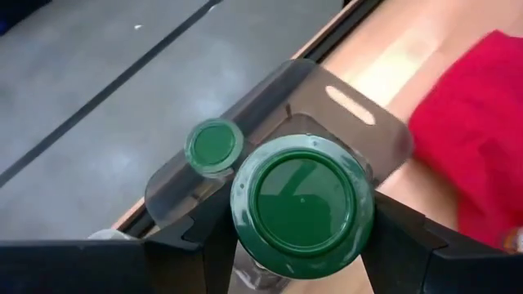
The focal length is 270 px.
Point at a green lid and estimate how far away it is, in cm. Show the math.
Location: (302, 203)
Edges: (301, 134), (301, 278)
Span in pixels = 278 − 134 = 144 px
Physical span ≈ 4.3 cm
Distance from the camera = focal length × physical span / span in pixels = 270 × 4.3 / 144 = 8.1 cm
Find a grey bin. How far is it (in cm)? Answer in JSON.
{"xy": [359, 134], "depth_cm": 30.7}
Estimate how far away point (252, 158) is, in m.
0.086
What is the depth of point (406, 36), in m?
0.351
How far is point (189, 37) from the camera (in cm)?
167.7
